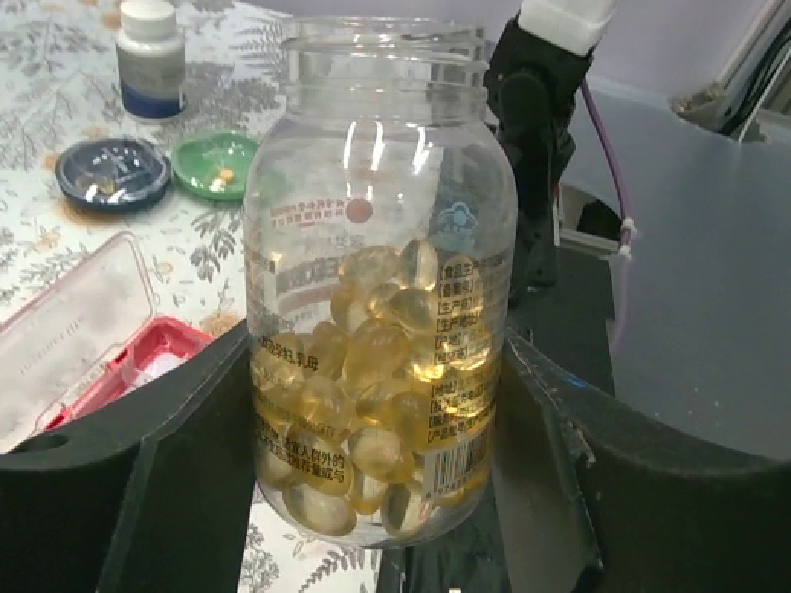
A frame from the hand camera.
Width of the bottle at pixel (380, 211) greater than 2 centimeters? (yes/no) yes
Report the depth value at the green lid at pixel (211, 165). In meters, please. 0.445 meters
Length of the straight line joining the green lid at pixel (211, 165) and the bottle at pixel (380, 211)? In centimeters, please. 38.1 centimeters
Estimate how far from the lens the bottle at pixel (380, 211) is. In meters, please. 0.091 meters
